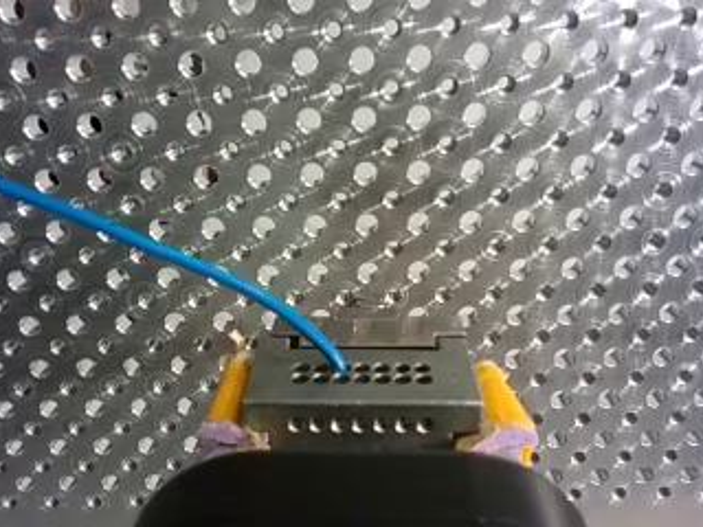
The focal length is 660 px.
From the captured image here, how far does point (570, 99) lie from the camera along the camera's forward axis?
237 mm

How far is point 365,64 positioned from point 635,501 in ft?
0.74

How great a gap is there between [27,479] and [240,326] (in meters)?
0.13

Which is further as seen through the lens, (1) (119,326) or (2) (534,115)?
(1) (119,326)

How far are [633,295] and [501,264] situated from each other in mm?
54

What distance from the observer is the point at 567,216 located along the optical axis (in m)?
0.25

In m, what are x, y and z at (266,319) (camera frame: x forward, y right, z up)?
(0.271, -0.035, -0.023)

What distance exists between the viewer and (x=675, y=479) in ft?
0.96

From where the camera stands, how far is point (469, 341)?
0.894 feet

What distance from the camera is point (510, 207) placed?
0.25 m

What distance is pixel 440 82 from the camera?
237mm

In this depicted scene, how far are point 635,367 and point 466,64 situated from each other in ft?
0.47

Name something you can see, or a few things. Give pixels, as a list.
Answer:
- blue cable (106, 225)
- dark grey connector (363, 385)

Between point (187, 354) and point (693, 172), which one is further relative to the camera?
point (187, 354)

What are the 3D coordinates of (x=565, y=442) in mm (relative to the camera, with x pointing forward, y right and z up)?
(288, 94, -78)

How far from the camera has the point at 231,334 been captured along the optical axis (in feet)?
0.90

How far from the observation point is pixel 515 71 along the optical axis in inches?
9.23
